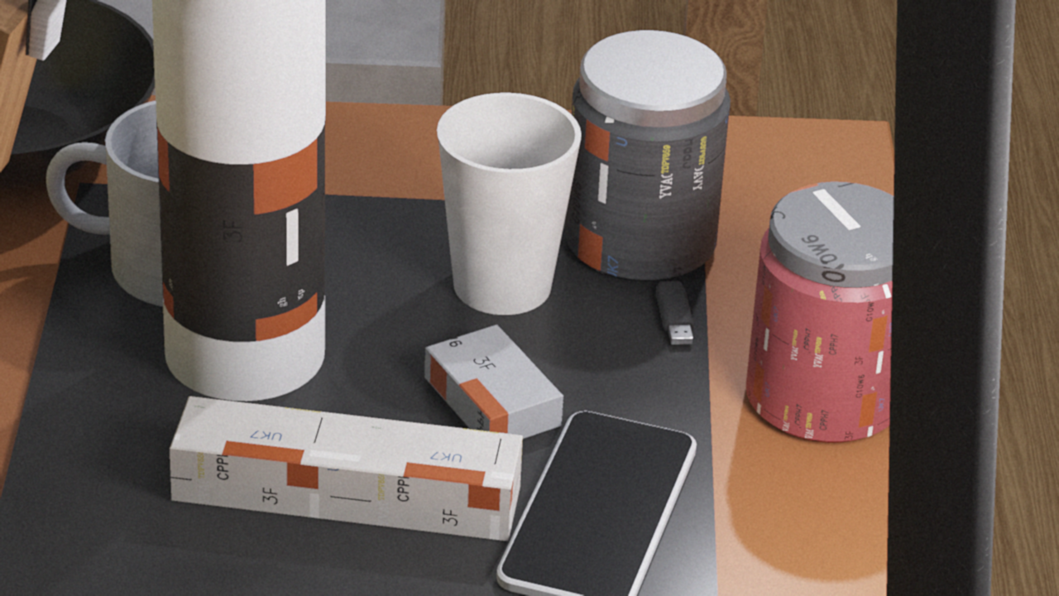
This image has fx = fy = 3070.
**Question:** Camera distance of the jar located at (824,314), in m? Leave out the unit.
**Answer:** 1.61

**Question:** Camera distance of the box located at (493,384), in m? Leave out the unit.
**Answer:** 1.65

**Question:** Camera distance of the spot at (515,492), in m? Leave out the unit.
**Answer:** 1.59

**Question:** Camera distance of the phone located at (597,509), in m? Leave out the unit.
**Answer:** 1.59

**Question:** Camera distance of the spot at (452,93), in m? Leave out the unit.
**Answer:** 3.61

